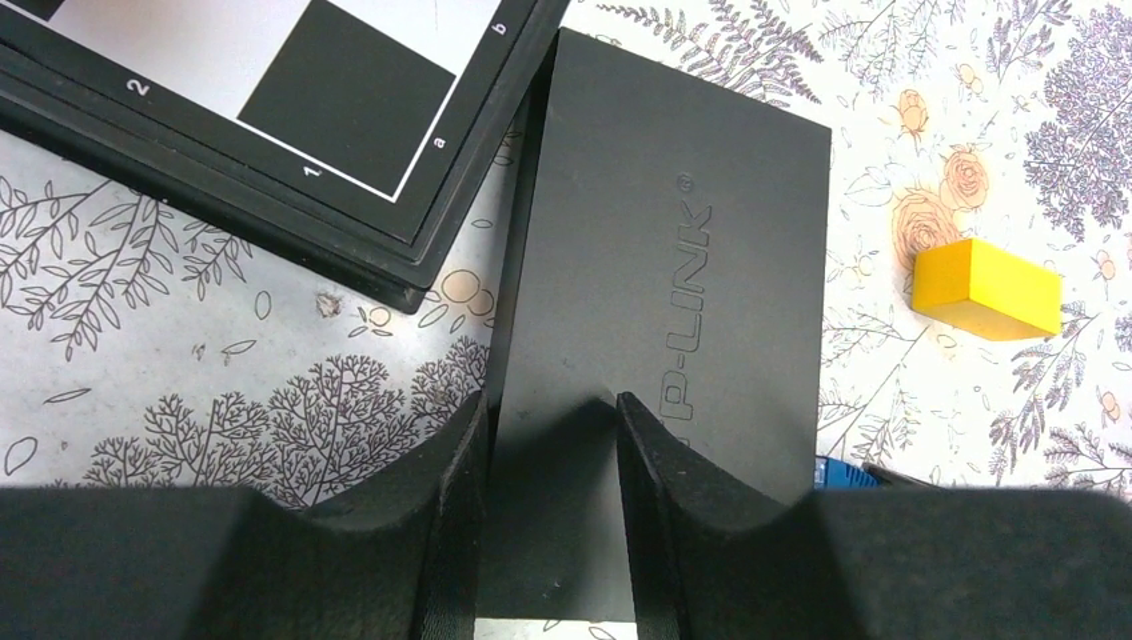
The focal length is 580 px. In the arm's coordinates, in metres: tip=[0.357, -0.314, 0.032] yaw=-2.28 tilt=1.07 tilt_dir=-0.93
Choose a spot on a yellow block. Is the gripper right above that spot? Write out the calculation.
Yellow block: pixel (984, 292)
Where the gripper would land: (560, 398)
Gap right in the picture ≈ 0.165 m
Gap up in the picture ≈ 0.040 m
Picture right, in the arm's axes = (cos(yaw), sin(yaw)) = (cos(-2.28), sin(-2.28)) = (-0.651, -0.759)
Picture up, in the arm's axes = (-sin(yaw), cos(yaw)) = (0.759, -0.651)
Move = gap right · picture right + gap up · picture up = 0.165 · (-0.651, -0.759) + 0.040 · (0.759, -0.651) = (-0.077, -0.151) m
Target = tip + move = (0.357, -0.314) + (-0.077, -0.151) = (0.280, -0.465) m
Length of the move = √((-0.077)² + (-0.151)²) = 0.169 m
Lined up (within 0.02 m)? 0.169 ≥ 0.02, so no
